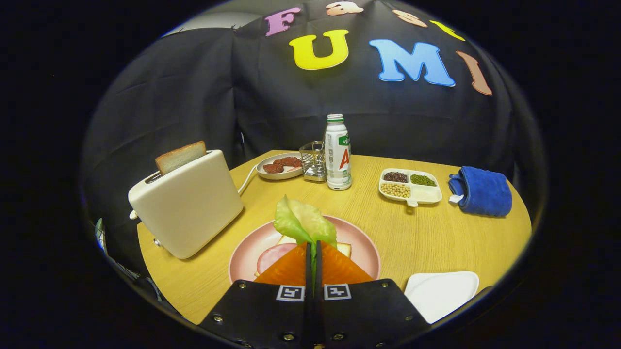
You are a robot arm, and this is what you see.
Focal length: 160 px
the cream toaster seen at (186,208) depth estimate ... 195 millimeters
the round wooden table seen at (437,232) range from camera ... 211 millimeters
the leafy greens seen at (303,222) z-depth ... 153 millimeters
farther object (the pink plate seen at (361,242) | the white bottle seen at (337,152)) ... the white bottle
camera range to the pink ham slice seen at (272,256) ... 196 millimeters
